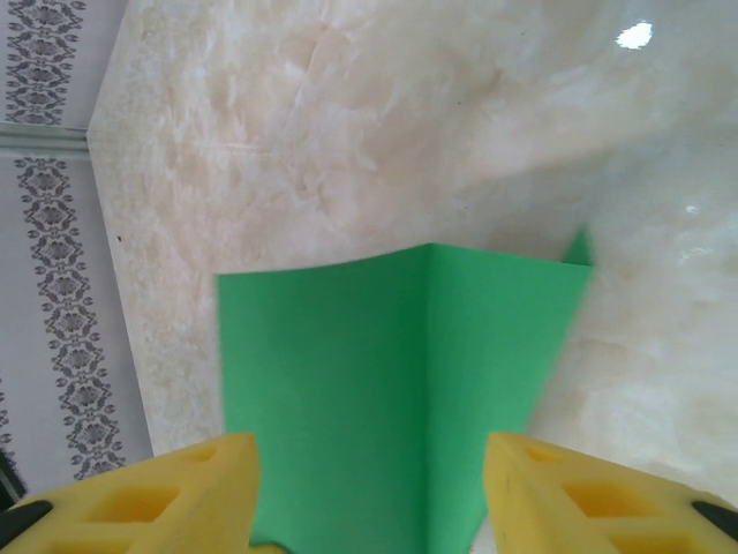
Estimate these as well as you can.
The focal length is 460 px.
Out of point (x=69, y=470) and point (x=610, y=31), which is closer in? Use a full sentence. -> Out of point (x=69, y=470) and point (x=610, y=31), closest to the camera is point (x=610, y=31).
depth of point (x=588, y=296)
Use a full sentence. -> From the viewpoint of this photo, point (x=588, y=296) is 6.9 in away.
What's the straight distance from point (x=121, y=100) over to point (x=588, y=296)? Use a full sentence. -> Measured point to point, point (x=121, y=100) and point (x=588, y=296) are 24.4 in apart.
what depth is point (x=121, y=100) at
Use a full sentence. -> In this image, the depth of point (x=121, y=100) is roughly 22.8 in.
